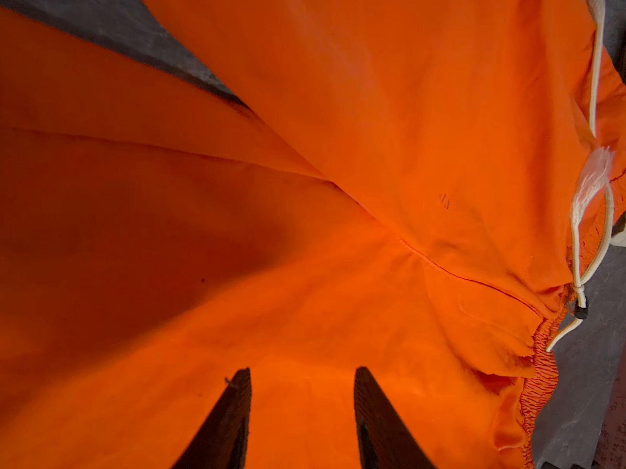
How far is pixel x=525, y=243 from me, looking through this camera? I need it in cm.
24.2 cm
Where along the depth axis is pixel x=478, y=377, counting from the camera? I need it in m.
0.231 m
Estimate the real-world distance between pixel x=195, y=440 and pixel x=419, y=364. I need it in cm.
16.3 cm
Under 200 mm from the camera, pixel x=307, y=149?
yep
